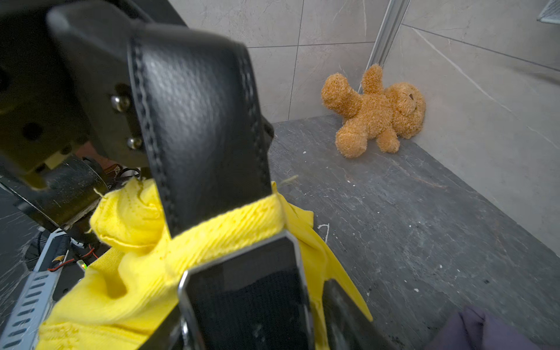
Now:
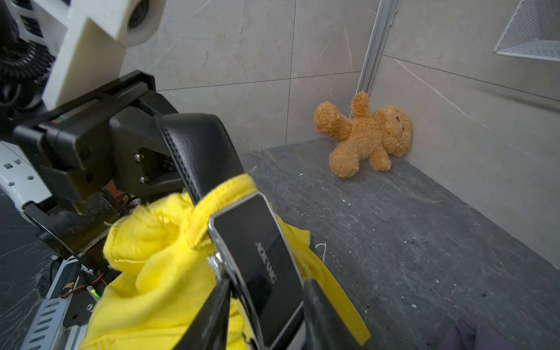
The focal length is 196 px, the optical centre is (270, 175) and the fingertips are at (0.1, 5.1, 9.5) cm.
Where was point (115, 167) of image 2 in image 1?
[86, 118]
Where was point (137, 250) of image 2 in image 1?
[126, 233]
